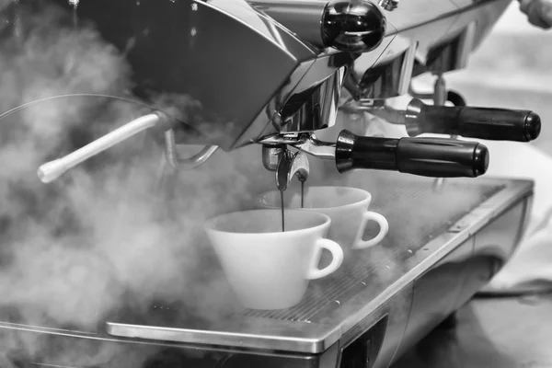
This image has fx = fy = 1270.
**Question:** Let me know the depth of the drip tray.
**Answer:** 114.1 cm.

**Question:** Does the white cup seen at (271, 254) sit beyond the 77 cm mark from the camera? (Y/N)
**Answer:** Y.

**Question:** What depth would a depth sensor at the camera report for the machine lever seen at (411, 155)?
**Answer:** 104.5 cm.

**Question:** Which object lies further away from the lens, the point at (250, 18) or the point at (165, 266)?
**Answer:** The point at (165, 266).

**Question:** Ranking the steam wand and the point at (407, 255) by distance from the camera, which comes out farther?
**Answer:** The point at (407, 255).

**Question:** Please estimate how far the white cup seen at (271, 254) lies from the machine lever seen at (411, 155).
**Answer:** 14.1 cm.

**Question:** the depth at the point at (264, 78)?
**Answer:** 93.6 cm.

